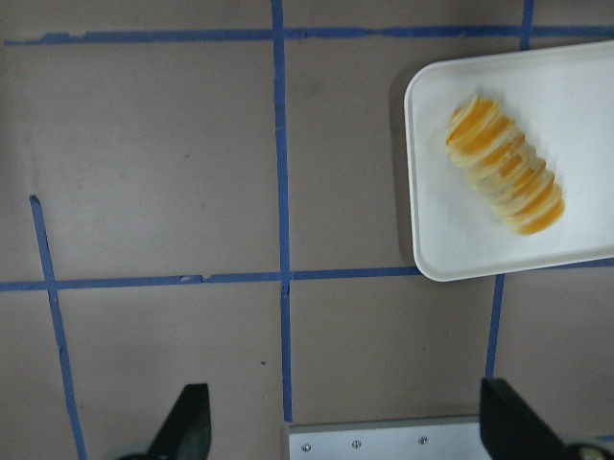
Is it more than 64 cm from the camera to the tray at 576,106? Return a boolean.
false
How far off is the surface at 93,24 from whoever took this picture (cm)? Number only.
40.2
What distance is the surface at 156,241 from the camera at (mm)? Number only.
461
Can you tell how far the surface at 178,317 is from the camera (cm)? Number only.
48.6
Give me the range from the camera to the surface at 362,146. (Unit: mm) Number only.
447
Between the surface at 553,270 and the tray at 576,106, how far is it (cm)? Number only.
17.7
